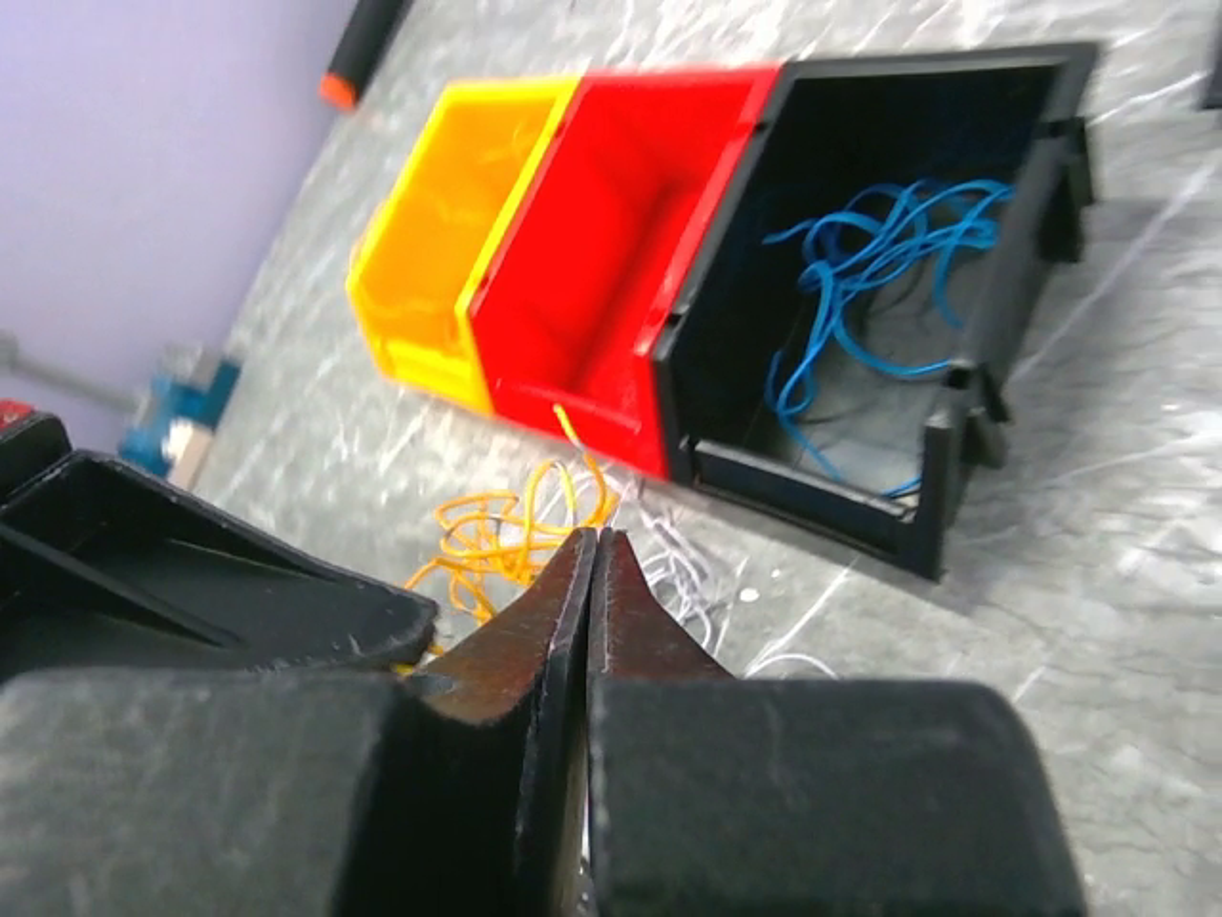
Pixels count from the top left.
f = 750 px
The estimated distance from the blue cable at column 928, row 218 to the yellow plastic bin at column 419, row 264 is 0.300 m.
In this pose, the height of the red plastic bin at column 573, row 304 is 0.078 m.
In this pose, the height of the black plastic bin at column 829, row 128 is 0.078 m.
